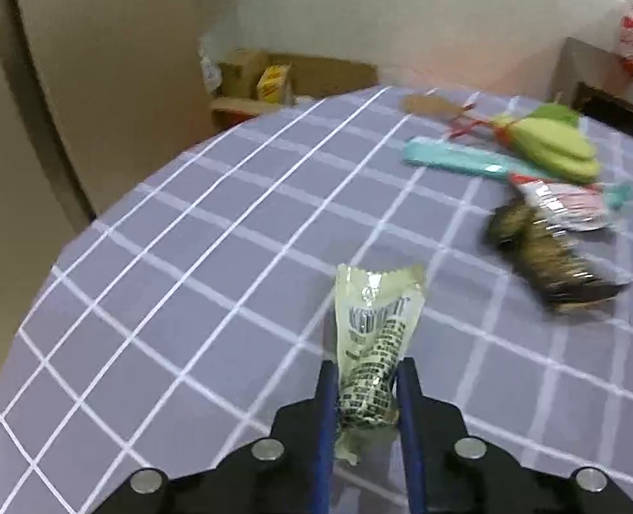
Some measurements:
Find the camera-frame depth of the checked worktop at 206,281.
18.2 cm.
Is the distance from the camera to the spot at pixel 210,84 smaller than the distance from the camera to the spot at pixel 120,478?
No.
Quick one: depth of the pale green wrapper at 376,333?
14.0 cm.
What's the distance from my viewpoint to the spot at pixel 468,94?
30.6 cm.
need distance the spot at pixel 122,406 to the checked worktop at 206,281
7.0 cm.
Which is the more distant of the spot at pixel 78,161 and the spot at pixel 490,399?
The spot at pixel 78,161.
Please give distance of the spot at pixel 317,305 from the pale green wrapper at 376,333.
3.7 cm.
